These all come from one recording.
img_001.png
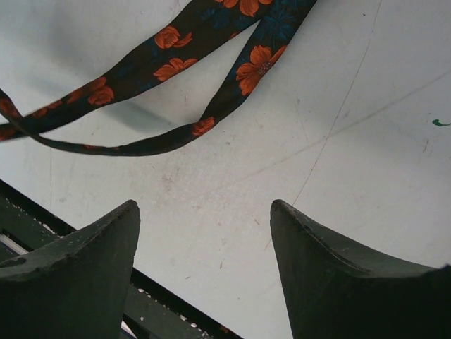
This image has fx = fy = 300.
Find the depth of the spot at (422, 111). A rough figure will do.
23 centimeters
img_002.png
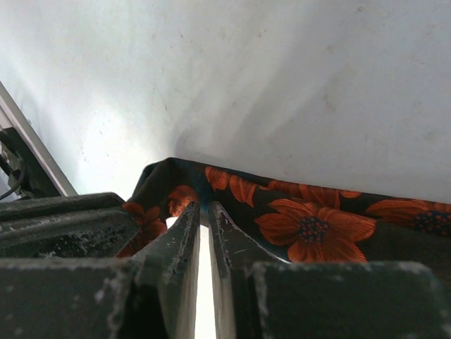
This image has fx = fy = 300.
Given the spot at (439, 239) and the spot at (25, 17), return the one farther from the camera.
the spot at (25, 17)
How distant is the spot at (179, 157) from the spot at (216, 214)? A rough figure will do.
5 centimeters
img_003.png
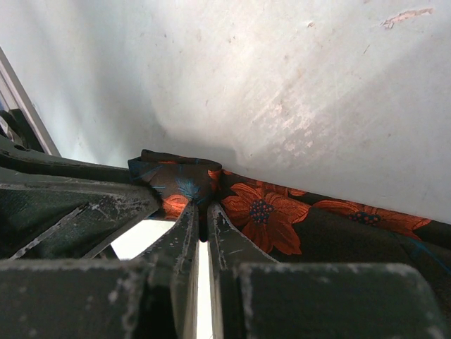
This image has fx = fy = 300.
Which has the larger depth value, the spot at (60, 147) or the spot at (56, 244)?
the spot at (60, 147)
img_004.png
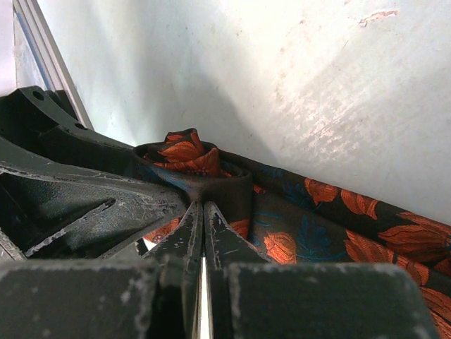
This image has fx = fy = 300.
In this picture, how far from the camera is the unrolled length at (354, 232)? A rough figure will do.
11 centimeters
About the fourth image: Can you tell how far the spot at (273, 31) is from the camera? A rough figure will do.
13 centimeters
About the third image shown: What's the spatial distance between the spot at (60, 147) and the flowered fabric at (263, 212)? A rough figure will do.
22 centimeters
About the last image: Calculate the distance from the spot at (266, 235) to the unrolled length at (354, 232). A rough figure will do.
4 centimeters
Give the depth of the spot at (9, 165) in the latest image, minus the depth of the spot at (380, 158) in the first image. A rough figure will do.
-12 centimeters
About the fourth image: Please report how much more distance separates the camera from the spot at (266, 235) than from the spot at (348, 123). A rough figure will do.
3 centimeters
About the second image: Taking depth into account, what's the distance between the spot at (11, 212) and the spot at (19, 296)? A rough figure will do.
8 centimeters
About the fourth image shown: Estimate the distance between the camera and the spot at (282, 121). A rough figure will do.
13 centimeters
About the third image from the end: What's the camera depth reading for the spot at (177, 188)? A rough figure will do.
15 centimeters
